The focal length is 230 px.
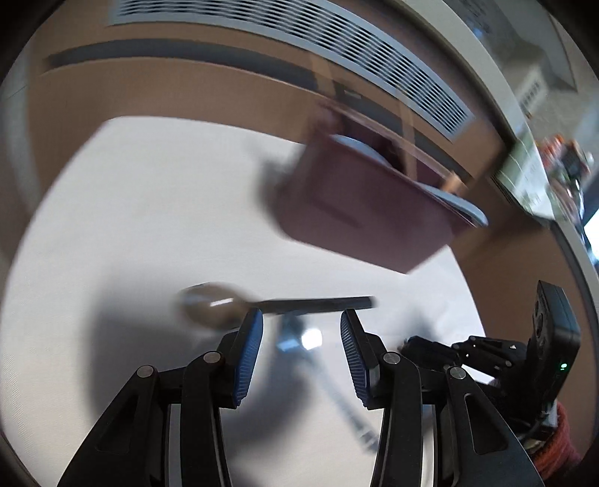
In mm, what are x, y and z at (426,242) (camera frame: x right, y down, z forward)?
(131, -11, 214)

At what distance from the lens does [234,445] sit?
0.10 m

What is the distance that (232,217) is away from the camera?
19.3 centimetres

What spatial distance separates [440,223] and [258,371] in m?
0.20

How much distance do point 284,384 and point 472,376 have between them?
0.26 meters

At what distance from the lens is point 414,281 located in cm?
25.2

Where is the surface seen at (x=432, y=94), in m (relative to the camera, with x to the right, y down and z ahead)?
(0.214, -0.257, 0.262)

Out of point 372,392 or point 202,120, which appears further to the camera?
point 202,120

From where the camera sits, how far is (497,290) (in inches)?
24.40

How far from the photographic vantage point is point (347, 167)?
0.15 meters

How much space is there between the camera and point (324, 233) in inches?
8.16

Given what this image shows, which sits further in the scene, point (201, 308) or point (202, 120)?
point (202, 120)

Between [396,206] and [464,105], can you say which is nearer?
[396,206]

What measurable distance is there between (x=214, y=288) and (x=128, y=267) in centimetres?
6.8

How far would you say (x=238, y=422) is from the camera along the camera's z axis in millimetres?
106

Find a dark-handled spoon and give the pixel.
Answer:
(261, 305)

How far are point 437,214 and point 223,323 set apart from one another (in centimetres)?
19.5

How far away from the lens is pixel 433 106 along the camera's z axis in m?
0.28
